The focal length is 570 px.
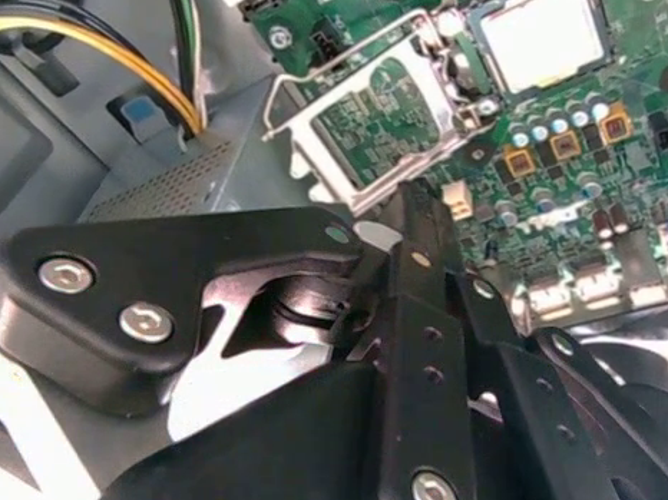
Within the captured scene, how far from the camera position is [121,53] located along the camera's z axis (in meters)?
0.180

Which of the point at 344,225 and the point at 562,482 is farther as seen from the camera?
the point at 344,225

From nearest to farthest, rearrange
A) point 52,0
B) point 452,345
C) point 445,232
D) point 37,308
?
point 37,308 < point 452,345 < point 445,232 < point 52,0

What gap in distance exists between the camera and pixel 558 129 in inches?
8.04

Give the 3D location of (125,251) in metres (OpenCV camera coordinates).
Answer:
(-0.031, 0.000, 0.087)

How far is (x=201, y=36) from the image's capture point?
217mm

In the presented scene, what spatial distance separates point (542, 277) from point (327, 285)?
7.25 inches

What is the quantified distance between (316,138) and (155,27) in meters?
0.079

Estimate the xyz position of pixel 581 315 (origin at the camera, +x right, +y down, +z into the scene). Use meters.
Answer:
(0.122, 0.033, 0.272)

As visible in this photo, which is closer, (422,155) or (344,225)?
(344,225)

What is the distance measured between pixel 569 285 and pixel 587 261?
0.016 meters

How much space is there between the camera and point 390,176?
0.707ft

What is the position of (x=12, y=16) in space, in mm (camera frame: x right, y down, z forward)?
(-87, -63, 159)

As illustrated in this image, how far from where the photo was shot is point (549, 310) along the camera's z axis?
0.275m

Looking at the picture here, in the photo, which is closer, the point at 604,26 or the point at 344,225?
the point at 344,225

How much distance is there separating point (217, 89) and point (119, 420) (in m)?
0.180

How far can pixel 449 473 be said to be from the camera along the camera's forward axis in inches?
2.66

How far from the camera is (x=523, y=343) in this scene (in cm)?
11.8

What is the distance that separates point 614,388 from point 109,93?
0.724 ft

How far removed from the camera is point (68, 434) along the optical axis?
71 mm

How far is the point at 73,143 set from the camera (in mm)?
261

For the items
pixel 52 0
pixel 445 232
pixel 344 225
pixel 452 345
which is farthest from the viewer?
pixel 52 0

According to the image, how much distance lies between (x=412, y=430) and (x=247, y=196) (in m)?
0.125
